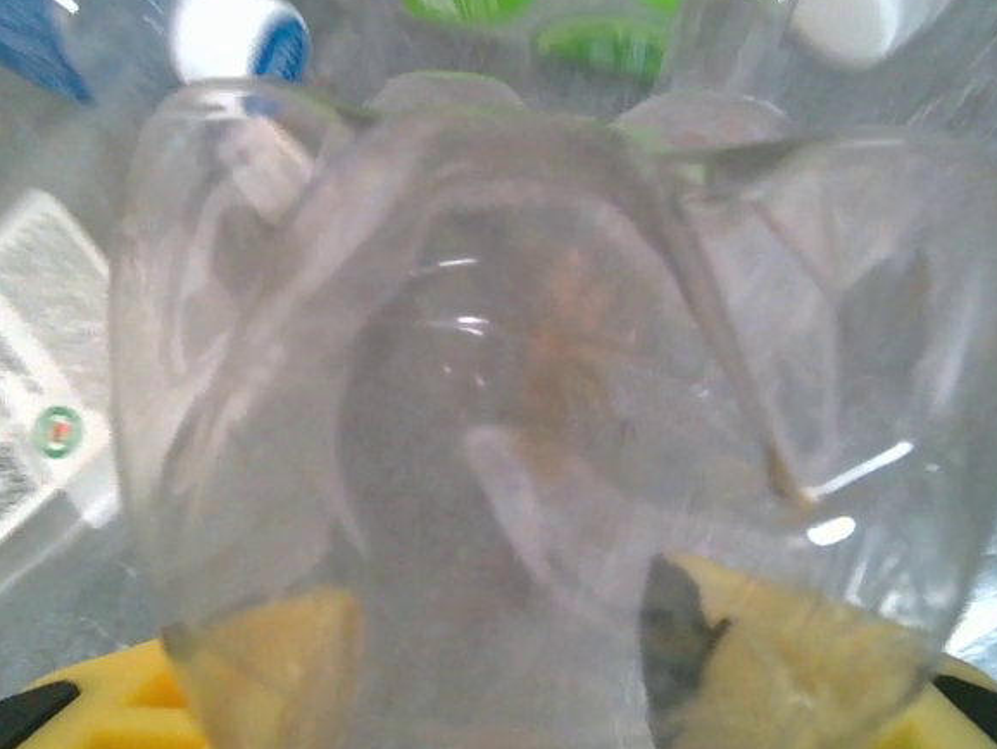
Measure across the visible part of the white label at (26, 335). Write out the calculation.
True size ≈ 7.8 cm
Edges: (26, 195), (26, 518)
Apparent size = 518 - 195 = 323 px
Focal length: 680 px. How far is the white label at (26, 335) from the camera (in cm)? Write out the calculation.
Depth = focal length · true size / apparent size = 680 · 7.8 / 323 = 16.4 cm
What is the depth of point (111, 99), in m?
0.168
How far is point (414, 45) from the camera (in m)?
0.201
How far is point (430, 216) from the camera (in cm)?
18.6
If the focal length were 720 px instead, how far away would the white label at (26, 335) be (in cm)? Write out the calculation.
Depth = focal length · true size / apparent size = 720 · 7.8 / 323 = 17.4 cm
